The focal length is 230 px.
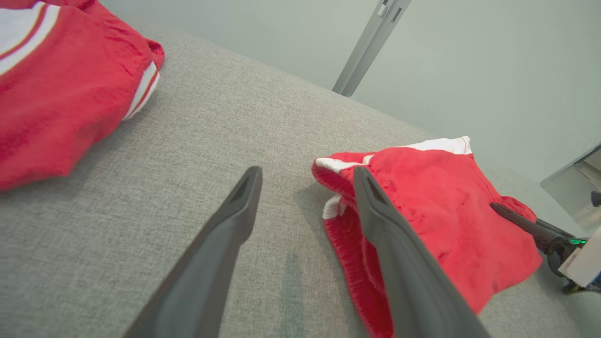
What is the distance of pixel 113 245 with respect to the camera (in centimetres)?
11.4

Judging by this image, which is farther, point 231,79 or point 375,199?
point 231,79

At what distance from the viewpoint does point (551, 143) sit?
0.806m

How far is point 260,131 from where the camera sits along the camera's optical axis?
212 mm

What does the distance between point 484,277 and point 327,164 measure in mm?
150

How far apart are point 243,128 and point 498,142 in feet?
3.201

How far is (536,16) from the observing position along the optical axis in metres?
0.537

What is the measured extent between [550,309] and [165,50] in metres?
0.483

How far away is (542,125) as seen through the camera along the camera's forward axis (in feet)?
2.469

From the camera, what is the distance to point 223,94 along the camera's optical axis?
231mm

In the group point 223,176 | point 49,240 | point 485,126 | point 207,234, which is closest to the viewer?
point 207,234

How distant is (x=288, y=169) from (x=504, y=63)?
2.539ft

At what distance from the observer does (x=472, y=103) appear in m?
0.706

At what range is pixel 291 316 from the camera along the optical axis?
0.125m

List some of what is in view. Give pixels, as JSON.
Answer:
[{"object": "shorts", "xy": [446, 211]}]

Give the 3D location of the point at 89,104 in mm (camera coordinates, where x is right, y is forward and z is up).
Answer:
(-114, 120, 31)

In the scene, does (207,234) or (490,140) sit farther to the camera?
(490,140)

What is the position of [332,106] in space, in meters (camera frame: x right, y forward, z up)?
(0.043, 0.317, 0.076)
